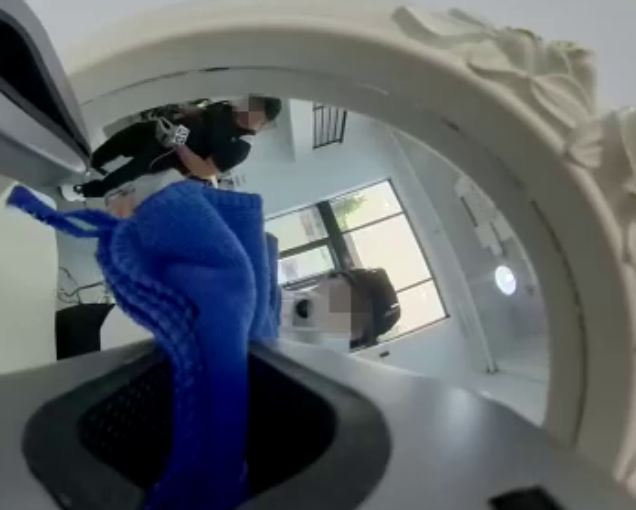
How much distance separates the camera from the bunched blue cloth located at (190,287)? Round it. approximately 8 centimeters
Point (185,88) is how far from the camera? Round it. approximately 16 centimeters
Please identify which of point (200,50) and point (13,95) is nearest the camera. point (13,95)
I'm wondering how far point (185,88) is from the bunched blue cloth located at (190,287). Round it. approximately 17 centimeters
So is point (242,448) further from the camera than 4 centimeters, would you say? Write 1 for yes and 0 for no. 1
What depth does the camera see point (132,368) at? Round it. approximately 7 centimeters
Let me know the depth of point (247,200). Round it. approximately 11 centimeters
